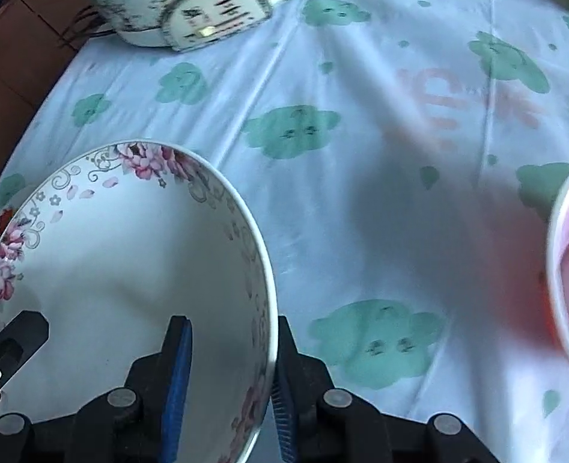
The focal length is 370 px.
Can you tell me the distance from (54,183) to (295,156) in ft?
0.48

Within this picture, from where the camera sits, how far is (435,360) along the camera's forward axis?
0.17m

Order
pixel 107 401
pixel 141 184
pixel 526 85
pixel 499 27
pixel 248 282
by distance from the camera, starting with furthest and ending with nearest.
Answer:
pixel 499 27
pixel 526 85
pixel 141 184
pixel 248 282
pixel 107 401

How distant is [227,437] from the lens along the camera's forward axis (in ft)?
0.35

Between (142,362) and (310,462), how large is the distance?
0.172 feet

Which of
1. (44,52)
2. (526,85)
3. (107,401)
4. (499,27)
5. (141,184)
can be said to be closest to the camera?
(107,401)

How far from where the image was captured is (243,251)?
0.402 feet

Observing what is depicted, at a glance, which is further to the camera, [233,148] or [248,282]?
[233,148]

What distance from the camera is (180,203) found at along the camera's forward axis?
0.14 m

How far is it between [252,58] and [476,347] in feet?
0.87

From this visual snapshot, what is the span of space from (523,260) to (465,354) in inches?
2.30

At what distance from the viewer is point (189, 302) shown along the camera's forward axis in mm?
140

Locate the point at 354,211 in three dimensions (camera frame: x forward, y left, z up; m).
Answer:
(0.208, -0.040, 0.011)

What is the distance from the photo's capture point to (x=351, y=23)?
0.27m

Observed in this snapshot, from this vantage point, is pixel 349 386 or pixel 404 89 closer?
pixel 349 386

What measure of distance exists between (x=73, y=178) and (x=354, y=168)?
156mm

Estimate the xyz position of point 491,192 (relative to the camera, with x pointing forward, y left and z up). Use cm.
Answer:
(18.6, -11.9, 2.1)

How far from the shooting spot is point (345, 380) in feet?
0.57

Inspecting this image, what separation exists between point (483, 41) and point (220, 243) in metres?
0.25

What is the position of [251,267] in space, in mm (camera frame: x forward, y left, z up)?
(119, 11, -12)

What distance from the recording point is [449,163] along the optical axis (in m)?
0.20

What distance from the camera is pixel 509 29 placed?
22.1cm
